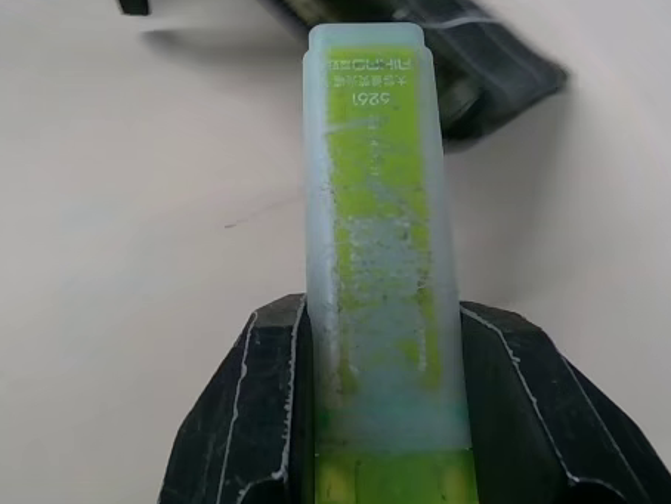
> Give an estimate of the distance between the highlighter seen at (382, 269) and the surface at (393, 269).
Just about 0.002 metres.
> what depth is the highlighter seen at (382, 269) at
Somewhere near 0.089 metres.
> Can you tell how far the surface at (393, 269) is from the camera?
Maybe 0.089 metres.
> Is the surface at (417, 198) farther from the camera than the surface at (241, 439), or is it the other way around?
The surface at (417, 198) is further away.
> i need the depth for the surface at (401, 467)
Maybe 0.079 metres.
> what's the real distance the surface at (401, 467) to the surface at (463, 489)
approx 0.009 metres
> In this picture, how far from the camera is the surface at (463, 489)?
I'd say 0.079 metres.
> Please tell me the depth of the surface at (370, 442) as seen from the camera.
The camera is 0.080 metres from the surface at (370, 442).
